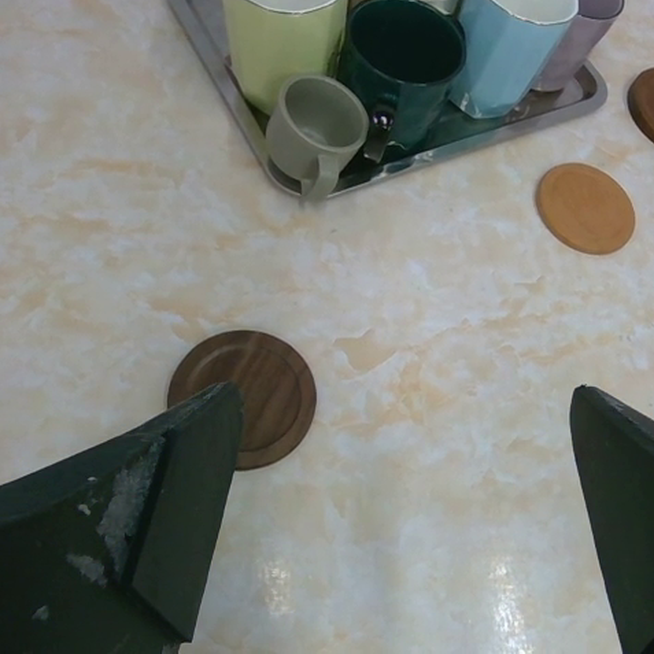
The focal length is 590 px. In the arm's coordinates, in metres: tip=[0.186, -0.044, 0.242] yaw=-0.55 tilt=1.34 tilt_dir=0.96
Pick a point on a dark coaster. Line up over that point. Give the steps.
Dark coaster: pixel (270, 380)
Spot straight below the gripper: (311, 527)
Offset right in the picture ≈ -0.032 m
Offset up in the picture ≈ 0.087 m
Picture right, in the arm's axes = (cos(yaw), sin(yaw)) = (cos(-0.55), sin(-0.55)) = (0.853, -0.523)
Picture up, in the arm's axes = (-sin(yaw), cos(yaw)) = (0.523, 0.853)
Move = offset right × picture right + offset up × picture up = -0.032 × (0.853, -0.523) + 0.087 × (0.523, 0.853) = (0.018, 0.091) m
Target = tip + move = (0.186, -0.044) + (0.018, 0.091) = (0.204, 0.047) m
Distance to move = √(0.018² + 0.091²) = 0.093 m
Lined up before moving (within 0.02 m)? 0.093 ≥ 0.02, so no
